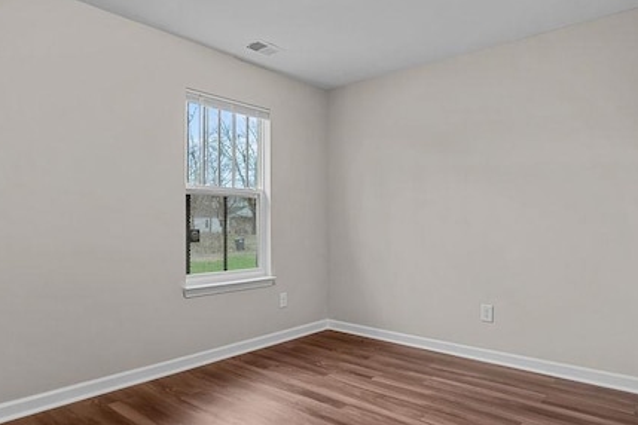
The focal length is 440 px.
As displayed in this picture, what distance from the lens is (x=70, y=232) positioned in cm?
254

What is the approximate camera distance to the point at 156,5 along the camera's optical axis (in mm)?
2751

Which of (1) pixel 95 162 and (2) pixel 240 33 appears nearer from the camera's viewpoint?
(1) pixel 95 162

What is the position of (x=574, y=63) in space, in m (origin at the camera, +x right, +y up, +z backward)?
(1.71, 1.00, -3.17)

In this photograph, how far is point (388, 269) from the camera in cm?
401

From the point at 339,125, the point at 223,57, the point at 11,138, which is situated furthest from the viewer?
the point at 339,125

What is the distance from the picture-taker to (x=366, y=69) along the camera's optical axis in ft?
13.0

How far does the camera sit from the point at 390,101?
160 inches

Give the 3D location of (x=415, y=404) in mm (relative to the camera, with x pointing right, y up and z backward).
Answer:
(561, -1139, -2531)

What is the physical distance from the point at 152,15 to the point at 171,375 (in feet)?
8.02

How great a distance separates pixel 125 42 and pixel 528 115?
9.39ft

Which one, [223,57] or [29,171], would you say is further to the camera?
[223,57]

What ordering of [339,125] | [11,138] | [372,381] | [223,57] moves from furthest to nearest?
1. [339,125]
2. [223,57]
3. [372,381]
4. [11,138]

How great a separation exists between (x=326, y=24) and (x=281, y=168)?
1.33m

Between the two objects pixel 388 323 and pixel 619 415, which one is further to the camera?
pixel 388 323

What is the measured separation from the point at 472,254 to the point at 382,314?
3.27 ft

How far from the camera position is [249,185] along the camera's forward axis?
3798 mm

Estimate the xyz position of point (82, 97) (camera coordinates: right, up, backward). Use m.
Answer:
(-1.47, 0.71, -2.64)

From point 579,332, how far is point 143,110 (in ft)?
10.9

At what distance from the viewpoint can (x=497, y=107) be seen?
11.4ft

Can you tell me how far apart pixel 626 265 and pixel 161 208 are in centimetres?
311

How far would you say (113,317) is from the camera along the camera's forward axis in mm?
2710

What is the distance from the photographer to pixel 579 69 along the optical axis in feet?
10.3
